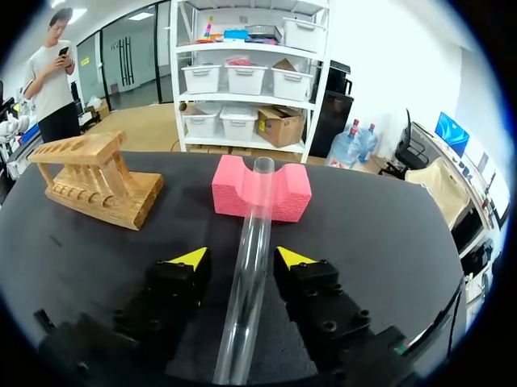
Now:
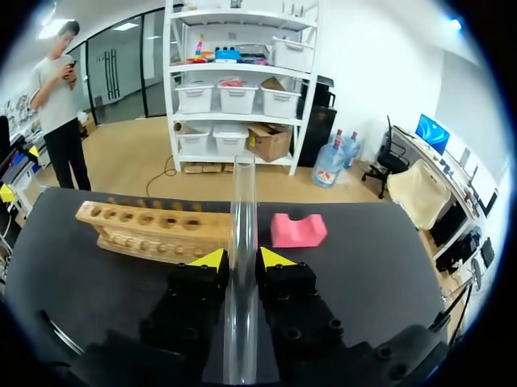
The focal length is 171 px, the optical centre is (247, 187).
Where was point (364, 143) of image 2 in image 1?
[382, 138]
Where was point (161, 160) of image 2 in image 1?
[167, 144]
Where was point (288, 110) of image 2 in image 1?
[300, 93]
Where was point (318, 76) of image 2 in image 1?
[333, 61]
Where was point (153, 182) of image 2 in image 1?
hidden
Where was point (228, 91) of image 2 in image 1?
[235, 70]
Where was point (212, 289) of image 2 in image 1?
on the gripper
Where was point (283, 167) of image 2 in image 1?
[295, 154]
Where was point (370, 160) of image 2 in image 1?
[387, 157]
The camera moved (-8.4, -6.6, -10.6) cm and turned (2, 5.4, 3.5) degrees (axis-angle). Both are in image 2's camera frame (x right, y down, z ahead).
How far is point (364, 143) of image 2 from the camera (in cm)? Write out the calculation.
Match in image 1: (382, 138)
Lens distortion: too large to triangulate
Depth ≈ 196.8 cm
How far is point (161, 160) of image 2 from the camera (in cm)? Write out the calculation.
Match in image 1: (167, 144)
Lens distortion: too large to triangulate
Depth ≈ 175.5 cm
